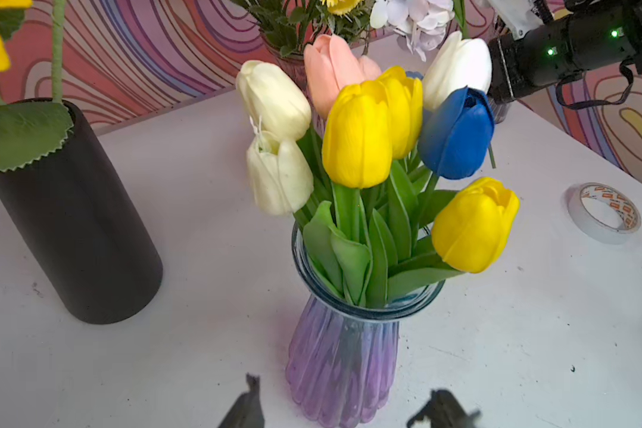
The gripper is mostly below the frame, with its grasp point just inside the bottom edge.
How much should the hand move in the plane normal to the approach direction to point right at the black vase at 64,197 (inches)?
8.4 to the left and 2.2 down
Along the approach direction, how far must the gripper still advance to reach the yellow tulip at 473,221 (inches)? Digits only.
3.3
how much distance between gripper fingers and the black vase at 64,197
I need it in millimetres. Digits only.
303
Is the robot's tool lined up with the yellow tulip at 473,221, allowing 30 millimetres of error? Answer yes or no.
No.
